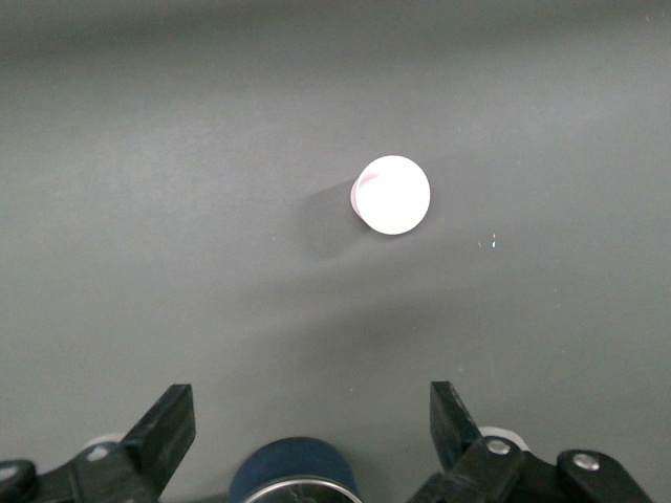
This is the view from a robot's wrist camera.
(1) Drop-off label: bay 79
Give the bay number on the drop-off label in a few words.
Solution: Bay 79
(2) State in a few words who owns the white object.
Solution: Can't tell from the photo.
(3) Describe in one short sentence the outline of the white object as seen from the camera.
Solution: The white object looks round.
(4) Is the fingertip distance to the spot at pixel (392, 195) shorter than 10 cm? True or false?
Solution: false
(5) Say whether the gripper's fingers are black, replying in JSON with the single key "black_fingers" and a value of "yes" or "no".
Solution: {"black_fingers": "yes"}
